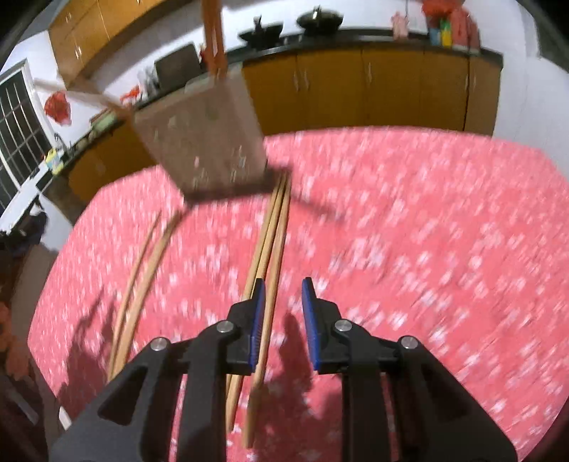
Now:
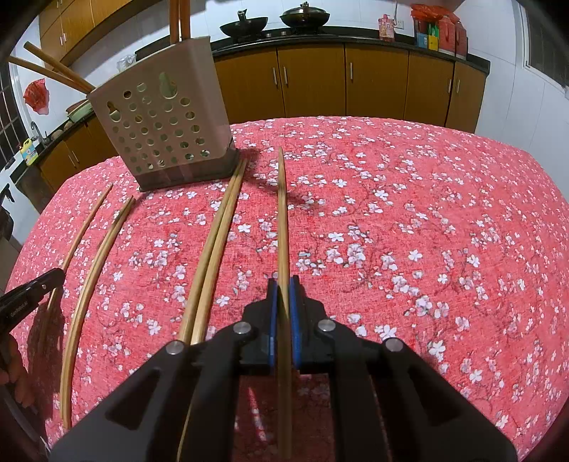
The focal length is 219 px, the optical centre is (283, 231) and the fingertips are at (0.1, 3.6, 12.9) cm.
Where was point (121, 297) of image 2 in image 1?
[178, 296]
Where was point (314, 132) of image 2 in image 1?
[341, 144]
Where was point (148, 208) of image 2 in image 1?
[196, 219]
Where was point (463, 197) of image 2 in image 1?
[472, 202]
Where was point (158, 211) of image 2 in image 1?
[206, 222]
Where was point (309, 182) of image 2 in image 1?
[337, 194]
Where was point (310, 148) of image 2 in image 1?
[338, 161]
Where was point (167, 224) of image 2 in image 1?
[216, 233]
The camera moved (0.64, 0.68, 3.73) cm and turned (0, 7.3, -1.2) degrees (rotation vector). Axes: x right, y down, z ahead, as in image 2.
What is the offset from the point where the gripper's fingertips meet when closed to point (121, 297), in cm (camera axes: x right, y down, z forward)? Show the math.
In image 1: (178, 296)
Lens distortion: too large to triangulate
Estimated depth ~ 13.6 cm
Right of the camera ~ -13.2 cm
Down from the camera ~ 5.4 cm
Offset = (right, down, depth) - fingertips = (-13.2, 5.4, 13.6) - (0.1, 3.6, 12.9) = (-13.3, 1.8, 0.7) cm
Would the fingertips close on that exact spot? no
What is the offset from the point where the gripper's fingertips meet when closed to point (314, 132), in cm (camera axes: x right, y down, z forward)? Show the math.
In image 1: (341, 144)
Lens distortion: too large to triangulate
Estimated depth ~ 26.3 cm
Right of the camera ~ 4.1 cm
Down from the camera ~ -13.0 cm
Offset = (right, down, depth) - fingertips = (4.1, -13.0, 26.3) - (0.1, 3.6, 12.9) = (4.0, -16.6, 13.4) cm
Would the fingertips close on that exact spot? no
